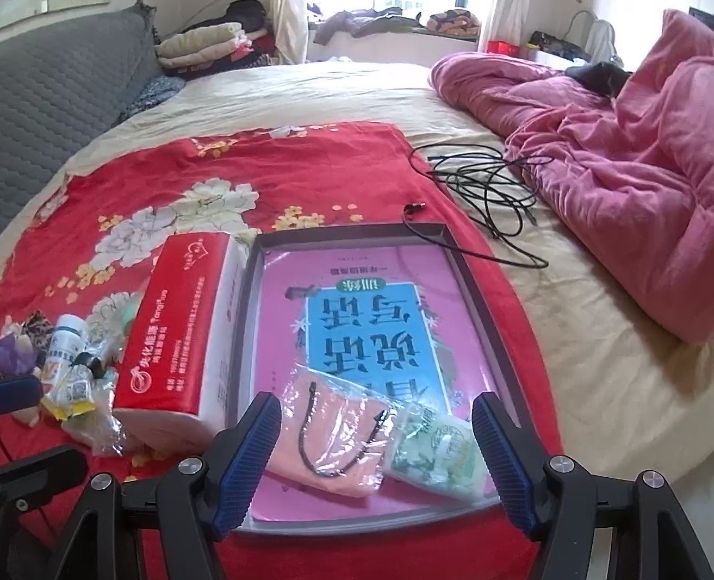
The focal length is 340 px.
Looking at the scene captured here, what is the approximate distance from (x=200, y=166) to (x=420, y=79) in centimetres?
108.3

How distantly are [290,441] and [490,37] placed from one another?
3.210 meters

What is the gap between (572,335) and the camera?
31.2 centimetres

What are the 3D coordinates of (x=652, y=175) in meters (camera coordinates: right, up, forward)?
(0.391, 0.163, 0.299)

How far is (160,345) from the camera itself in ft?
0.675

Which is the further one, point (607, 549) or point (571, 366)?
point (571, 366)

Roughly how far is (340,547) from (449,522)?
81 mm

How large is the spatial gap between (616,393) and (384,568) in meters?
0.282

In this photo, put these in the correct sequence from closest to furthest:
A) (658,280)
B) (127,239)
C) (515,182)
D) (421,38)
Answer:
(658,280), (127,239), (515,182), (421,38)

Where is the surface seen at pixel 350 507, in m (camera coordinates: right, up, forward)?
(-0.007, -0.154, 0.202)

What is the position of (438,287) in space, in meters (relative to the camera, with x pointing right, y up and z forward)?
(0.087, 0.003, 0.354)

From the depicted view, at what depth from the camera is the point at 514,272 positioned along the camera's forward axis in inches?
15.02

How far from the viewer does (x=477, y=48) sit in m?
2.312

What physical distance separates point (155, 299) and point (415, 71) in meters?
1.625

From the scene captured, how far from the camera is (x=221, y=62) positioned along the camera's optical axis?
4.817ft

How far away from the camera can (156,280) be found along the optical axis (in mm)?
246

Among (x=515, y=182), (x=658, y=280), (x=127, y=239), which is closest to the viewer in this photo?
(x=658, y=280)

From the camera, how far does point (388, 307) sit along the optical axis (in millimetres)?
335

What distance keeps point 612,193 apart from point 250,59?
1.959 m

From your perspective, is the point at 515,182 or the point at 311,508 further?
the point at 515,182

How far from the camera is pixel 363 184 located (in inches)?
20.29

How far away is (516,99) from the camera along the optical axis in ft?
2.211

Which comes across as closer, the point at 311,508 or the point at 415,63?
the point at 311,508
